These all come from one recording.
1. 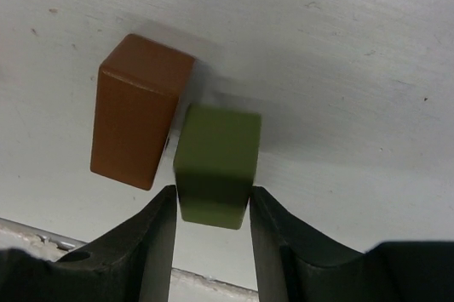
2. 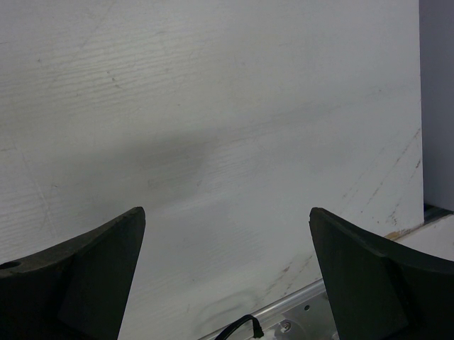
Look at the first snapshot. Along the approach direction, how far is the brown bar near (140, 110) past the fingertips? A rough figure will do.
About 1 centimetre along the axis.
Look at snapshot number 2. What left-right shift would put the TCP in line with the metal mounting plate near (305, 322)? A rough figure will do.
That's 6 centimetres right.
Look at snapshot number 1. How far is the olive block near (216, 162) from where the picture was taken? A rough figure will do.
The depth is 12 centimetres.
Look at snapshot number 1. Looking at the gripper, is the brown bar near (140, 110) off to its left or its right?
Going by the photo, left.
